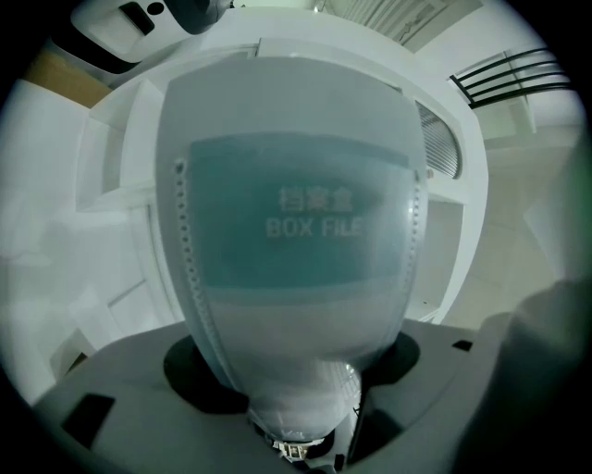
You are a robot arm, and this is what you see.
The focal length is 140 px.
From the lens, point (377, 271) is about 4.8 cm away.
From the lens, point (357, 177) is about 4.0 cm away.
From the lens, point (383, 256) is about 4.7 cm away.
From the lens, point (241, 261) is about 4.2 cm away.
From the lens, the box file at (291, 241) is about 4.2 cm away.
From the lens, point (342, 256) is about 4.5 cm away.
